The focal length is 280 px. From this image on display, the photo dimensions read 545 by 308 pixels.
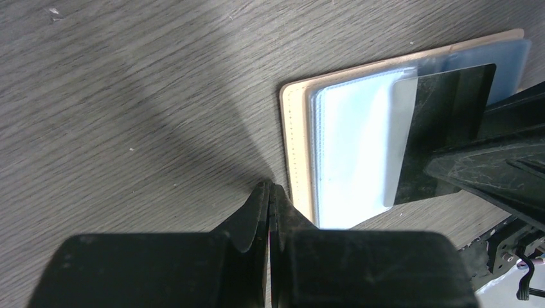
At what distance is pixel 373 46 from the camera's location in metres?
0.137

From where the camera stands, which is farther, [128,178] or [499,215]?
[499,215]

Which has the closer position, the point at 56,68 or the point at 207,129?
the point at 56,68

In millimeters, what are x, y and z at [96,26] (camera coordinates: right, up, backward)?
(-60, 44, -94)

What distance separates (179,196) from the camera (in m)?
0.135

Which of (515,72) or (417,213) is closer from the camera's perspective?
(515,72)

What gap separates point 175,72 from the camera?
0.109 m

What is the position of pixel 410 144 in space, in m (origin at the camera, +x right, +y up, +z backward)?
(0.083, 0.006, -0.165)

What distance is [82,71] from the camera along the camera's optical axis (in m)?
0.098

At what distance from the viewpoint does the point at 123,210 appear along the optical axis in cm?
12.7

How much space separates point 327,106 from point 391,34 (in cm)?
4.8

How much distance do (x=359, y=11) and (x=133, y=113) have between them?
0.109m

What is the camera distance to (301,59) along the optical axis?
126mm

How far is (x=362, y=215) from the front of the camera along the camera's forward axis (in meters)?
0.188

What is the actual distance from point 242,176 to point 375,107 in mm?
79

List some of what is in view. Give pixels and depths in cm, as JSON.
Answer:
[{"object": "open card holder", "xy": [297, 128], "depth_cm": 14.0}, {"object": "grey table", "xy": [128, 96], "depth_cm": 10.7}]

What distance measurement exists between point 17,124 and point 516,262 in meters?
0.470

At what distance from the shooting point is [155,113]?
11.4cm
